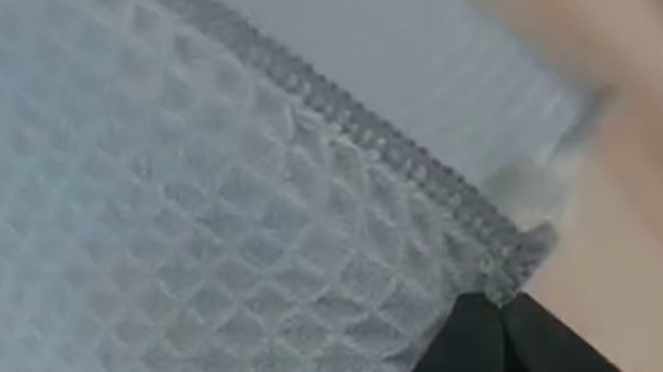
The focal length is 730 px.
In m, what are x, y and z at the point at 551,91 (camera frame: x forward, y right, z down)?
(0.242, 0.075, -0.032)

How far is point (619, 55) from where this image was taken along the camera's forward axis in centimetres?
25.2

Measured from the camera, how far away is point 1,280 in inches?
6.21

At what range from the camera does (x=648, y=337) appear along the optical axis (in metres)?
0.219

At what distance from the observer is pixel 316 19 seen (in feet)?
0.775

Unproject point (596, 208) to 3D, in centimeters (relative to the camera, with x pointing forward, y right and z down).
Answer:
(23.0, 8.6, 0.7)

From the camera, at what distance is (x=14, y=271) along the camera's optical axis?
0.516ft

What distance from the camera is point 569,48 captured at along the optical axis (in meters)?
0.248

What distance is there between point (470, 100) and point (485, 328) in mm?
157

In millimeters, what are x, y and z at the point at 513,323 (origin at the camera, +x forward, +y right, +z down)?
(91, 23, 18)

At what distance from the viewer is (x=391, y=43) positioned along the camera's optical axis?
0.239 metres

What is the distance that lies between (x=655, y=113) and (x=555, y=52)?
0.136 ft

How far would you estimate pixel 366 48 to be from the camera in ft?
0.777

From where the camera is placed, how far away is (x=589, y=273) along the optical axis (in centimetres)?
22.3
